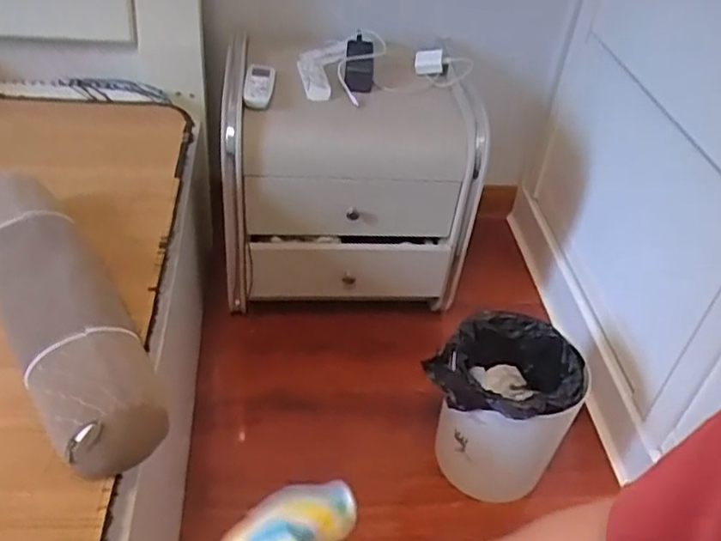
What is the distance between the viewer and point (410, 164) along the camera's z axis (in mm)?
1372

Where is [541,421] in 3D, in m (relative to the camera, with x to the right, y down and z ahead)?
(0.263, 0.219, 0.963)

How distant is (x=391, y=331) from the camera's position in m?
1.439

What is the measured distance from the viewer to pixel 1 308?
0.736 metres

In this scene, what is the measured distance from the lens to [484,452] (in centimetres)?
104.1

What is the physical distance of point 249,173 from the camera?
1251 millimetres

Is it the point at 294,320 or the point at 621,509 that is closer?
the point at 621,509

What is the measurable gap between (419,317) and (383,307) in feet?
0.271

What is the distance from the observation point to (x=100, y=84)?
1.368m

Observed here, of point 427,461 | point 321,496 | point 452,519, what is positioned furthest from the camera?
point 427,461

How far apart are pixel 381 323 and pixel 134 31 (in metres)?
0.798

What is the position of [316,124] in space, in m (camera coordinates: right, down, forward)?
(-0.089, -0.293, 1.328)

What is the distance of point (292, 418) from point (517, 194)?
85.6 centimetres

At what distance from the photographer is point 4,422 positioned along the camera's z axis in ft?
2.304

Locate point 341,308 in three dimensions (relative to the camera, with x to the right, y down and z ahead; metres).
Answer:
(-0.043, 0.085, 1.466)

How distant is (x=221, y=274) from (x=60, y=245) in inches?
23.59

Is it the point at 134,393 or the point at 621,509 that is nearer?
the point at 621,509

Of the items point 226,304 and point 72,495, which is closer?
point 72,495

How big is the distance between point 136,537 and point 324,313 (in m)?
0.586

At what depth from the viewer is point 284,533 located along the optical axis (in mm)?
508

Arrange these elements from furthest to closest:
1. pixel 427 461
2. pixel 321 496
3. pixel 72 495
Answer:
1. pixel 427 461
2. pixel 72 495
3. pixel 321 496

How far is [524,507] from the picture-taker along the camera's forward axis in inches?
43.61

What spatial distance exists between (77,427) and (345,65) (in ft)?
3.199
